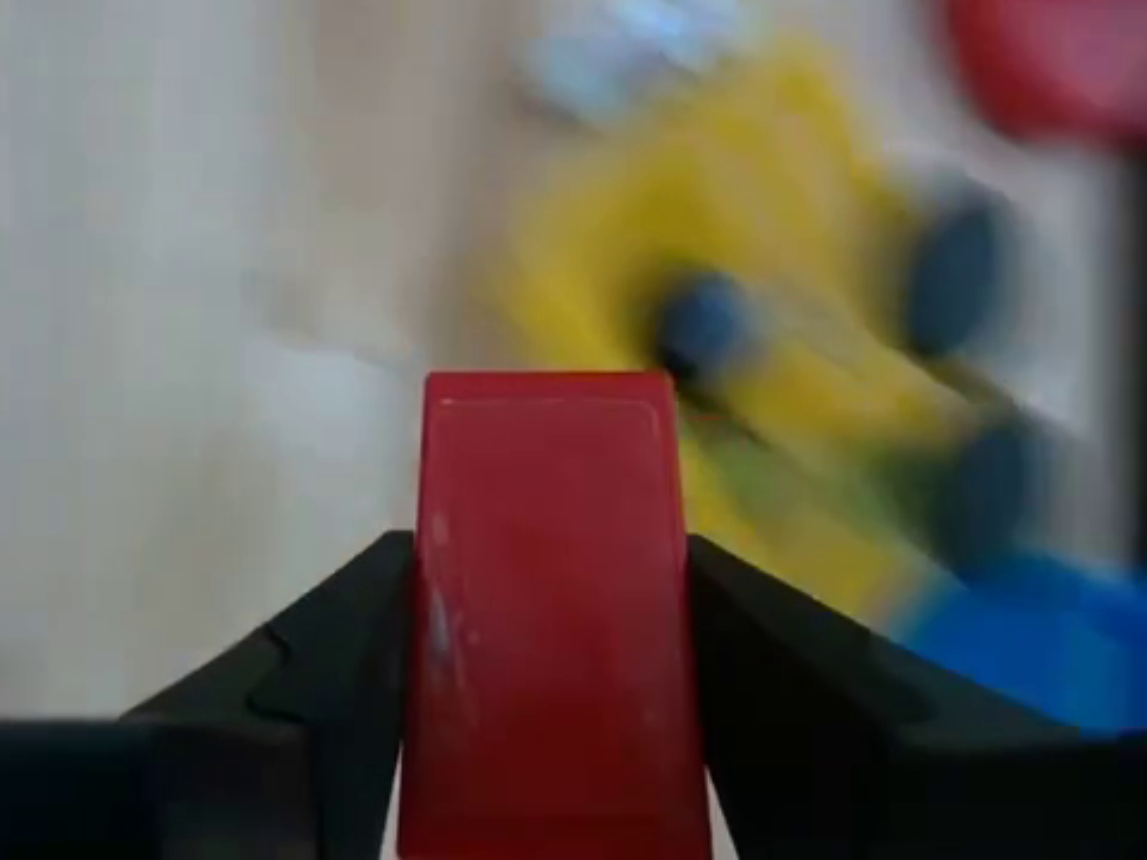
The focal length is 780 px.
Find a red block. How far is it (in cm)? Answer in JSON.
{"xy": [555, 775], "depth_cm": 8.1}
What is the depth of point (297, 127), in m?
0.215
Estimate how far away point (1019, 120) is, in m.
0.324
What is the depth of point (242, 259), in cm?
20.8
